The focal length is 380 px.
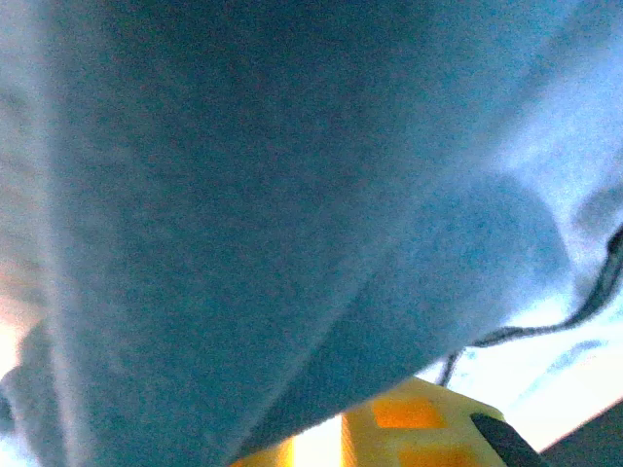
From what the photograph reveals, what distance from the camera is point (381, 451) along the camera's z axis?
5.5cm

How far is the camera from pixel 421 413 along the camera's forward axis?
70mm

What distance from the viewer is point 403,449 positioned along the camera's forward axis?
0.058m

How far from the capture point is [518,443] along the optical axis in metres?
0.054

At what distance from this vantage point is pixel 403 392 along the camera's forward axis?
7.1cm
